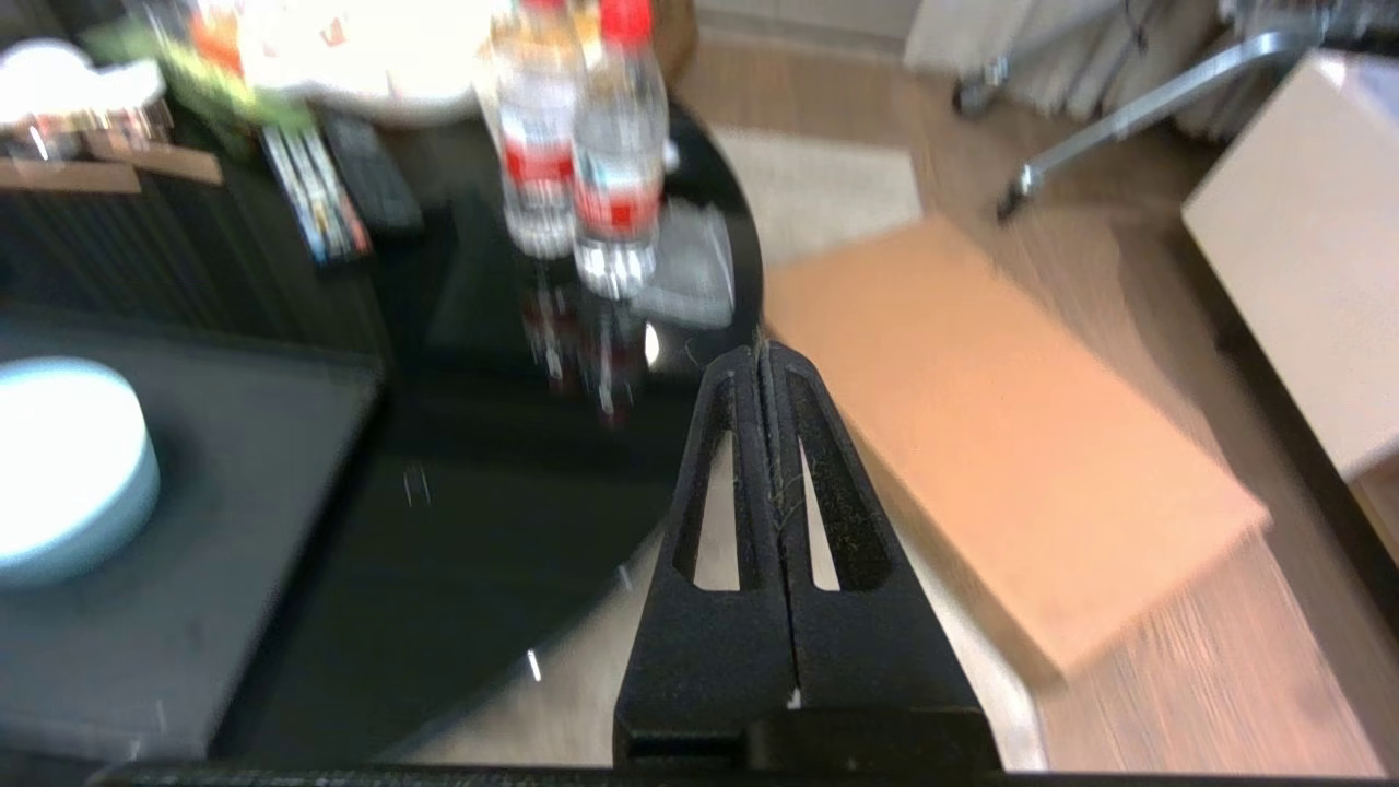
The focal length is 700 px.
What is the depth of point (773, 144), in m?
1.524
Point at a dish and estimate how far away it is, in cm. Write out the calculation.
Position in the image: (67, 481)
Edges: (80, 360), (80, 574)
Apparent span = 574 - 360 = 214 px
Physical span ≈ 12.3 cm
Distance = focal length × physical span / apparent span = 700 × 12.3 / 214 = 40.2 cm
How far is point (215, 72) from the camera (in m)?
0.617
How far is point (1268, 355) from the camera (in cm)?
121.5
